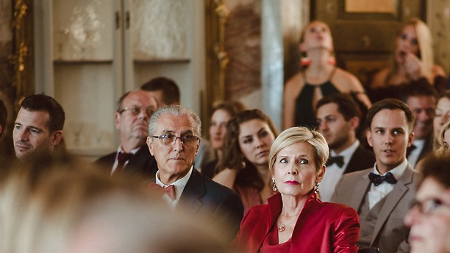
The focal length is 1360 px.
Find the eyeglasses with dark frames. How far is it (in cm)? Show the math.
Pixel: (173, 137)
Edge pixels: (150, 137), (199, 140)
Apparent size = sqrt((199 - 150)**2 + (140 - 137)**2) = 49 px
Physical size ~ 15.8 cm
Distance from the camera = focal length * physical size / apparent size = 1360 * 15.8 / 49 = 438.5 cm
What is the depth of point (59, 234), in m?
2.273
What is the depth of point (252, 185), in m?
4.986
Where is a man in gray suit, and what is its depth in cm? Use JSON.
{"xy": [384, 184], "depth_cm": 457.1}
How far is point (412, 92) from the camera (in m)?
5.260
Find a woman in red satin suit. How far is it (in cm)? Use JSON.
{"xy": [302, 232], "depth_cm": 406.7}
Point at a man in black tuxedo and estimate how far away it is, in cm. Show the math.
Pixel: (181, 169)
Edge pixels: (154, 113), (235, 235)
Apparent size = sqrt((235 - 154)**2 + (235 - 113)**2) = 146 px
Physical size ~ 46.6 cm
Distance from the camera = focal length * physical size / apparent size = 1360 * 46.6 / 146 = 434.1 cm
